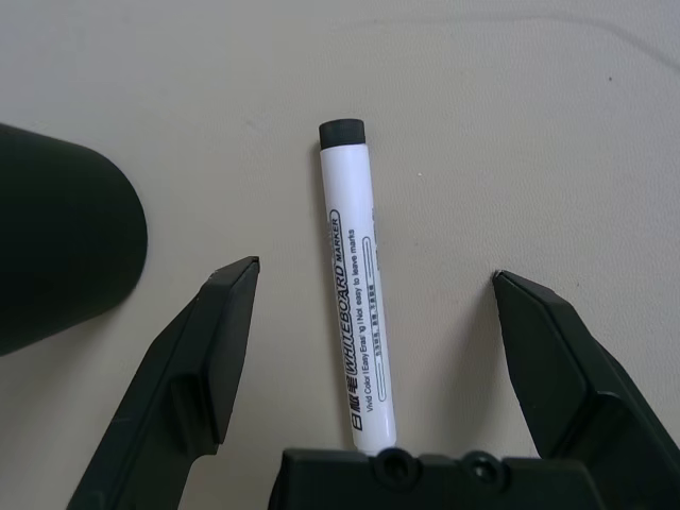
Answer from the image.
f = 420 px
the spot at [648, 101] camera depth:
4.6 inches
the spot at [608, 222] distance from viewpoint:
4.8 inches
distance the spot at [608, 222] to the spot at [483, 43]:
2.5 inches
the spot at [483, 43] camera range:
4.8 inches
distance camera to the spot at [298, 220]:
5.4 inches
